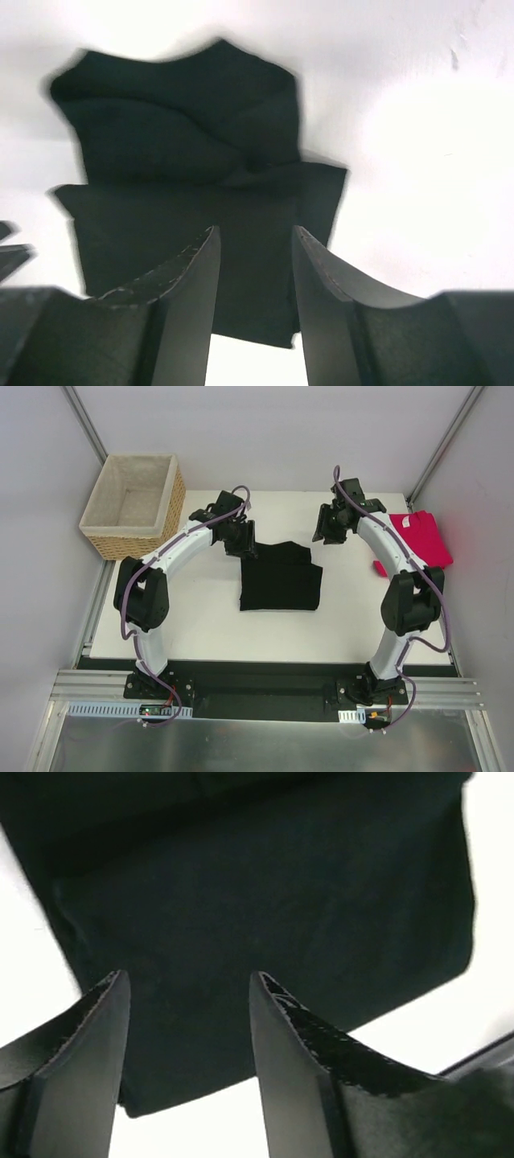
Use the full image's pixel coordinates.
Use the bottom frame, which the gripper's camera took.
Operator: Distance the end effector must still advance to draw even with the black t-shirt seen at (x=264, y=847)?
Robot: approximately 4.6 in
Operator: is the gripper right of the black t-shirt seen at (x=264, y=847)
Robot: no
